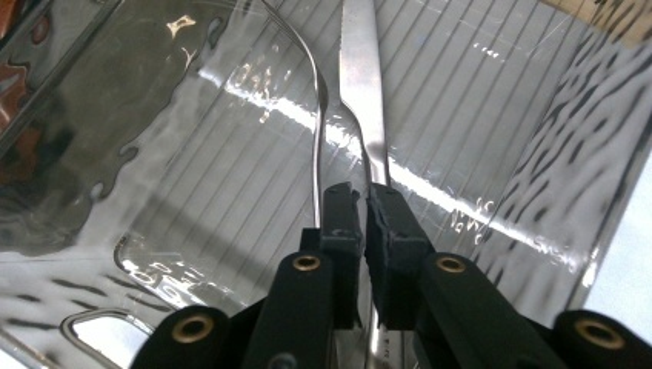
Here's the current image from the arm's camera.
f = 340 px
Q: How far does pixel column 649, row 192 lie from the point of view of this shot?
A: It's 0.150 meters away.
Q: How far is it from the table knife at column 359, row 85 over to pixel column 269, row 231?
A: Looks like 0.086 meters.
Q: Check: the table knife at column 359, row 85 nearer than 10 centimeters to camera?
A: no
